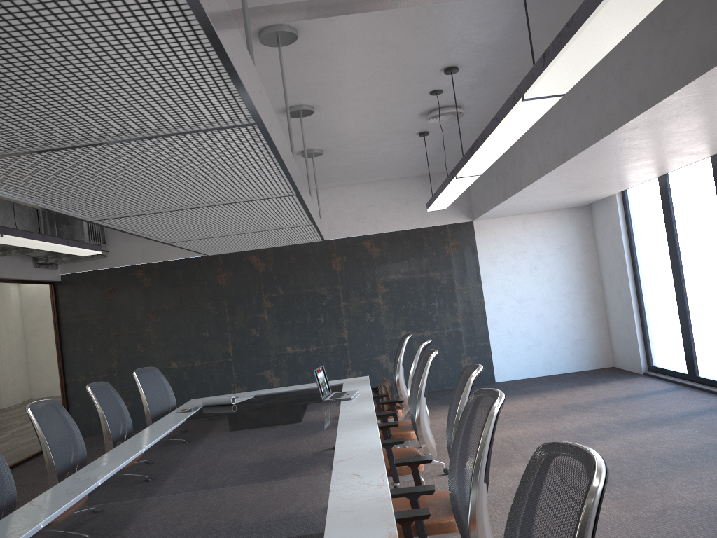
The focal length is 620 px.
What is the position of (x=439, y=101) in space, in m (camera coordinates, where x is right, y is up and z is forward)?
(0.77, 1.60, 5.93)

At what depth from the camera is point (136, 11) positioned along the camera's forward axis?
1.42m

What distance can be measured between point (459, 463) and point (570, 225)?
7.98 meters

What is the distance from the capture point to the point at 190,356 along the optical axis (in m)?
9.63

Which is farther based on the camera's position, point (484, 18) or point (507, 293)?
point (507, 293)

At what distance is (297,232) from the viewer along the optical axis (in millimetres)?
6183

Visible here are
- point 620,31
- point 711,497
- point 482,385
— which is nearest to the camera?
point 620,31

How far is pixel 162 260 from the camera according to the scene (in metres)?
9.69

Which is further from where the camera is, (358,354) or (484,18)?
(358,354)

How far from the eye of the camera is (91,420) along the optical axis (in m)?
9.57

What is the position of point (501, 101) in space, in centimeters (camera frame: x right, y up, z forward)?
(143, 168, 621)

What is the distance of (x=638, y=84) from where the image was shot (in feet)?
13.2

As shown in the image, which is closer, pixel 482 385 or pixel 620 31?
pixel 620 31

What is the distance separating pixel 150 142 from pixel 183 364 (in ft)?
25.2

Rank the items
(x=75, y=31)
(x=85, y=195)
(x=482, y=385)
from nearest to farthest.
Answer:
(x=75, y=31), (x=85, y=195), (x=482, y=385)

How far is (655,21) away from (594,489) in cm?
336

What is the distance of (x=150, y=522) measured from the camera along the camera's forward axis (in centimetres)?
271

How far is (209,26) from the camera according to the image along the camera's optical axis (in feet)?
4.89

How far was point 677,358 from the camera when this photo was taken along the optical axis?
7872 millimetres

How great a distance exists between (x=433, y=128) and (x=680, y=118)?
9.85 ft

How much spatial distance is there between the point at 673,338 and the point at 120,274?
7.97 meters

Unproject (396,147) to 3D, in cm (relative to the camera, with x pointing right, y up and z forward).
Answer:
(47, 149, 761)

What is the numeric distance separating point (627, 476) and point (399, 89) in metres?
3.63
